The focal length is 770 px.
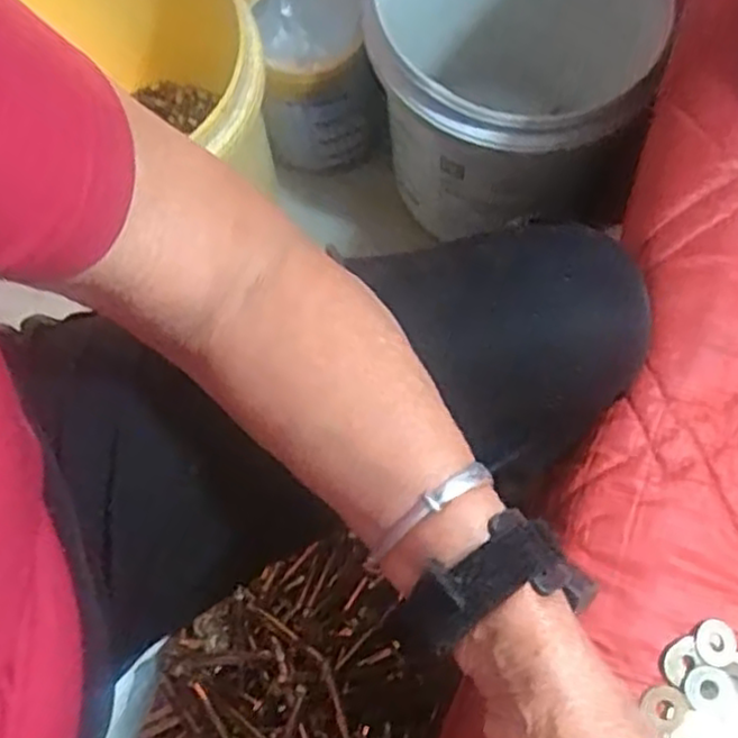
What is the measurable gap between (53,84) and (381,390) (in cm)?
14.4

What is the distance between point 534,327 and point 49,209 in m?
0.215

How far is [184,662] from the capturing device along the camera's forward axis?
645mm

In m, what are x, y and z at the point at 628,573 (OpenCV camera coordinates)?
(0.124, 0.098, 0.352)

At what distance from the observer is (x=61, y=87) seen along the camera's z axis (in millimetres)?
252

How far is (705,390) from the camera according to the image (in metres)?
0.377

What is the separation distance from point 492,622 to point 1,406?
0.187 meters

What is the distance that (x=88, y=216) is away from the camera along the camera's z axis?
26.2 cm

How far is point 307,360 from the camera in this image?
0.309 m

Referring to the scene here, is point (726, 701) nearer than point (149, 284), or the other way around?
point (149, 284)

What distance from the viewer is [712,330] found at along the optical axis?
387mm

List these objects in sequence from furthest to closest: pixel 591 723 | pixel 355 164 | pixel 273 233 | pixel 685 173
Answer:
pixel 355 164 → pixel 685 173 → pixel 273 233 → pixel 591 723

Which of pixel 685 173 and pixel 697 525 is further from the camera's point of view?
pixel 685 173

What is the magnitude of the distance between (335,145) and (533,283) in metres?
0.560

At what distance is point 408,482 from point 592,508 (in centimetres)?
12.4

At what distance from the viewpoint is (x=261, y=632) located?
64.4 centimetres

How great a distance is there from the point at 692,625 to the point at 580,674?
0.117 m

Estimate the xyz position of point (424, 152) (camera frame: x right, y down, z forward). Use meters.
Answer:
(0.058, -0.214, 0.790)

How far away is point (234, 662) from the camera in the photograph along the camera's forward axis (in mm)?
632

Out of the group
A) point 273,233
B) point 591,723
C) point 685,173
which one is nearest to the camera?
point 591,723

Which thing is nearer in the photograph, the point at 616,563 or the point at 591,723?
the point at 591,723

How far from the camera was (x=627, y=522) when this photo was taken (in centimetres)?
36.2

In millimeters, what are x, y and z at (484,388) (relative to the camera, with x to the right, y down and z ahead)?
(61, 10, 399)
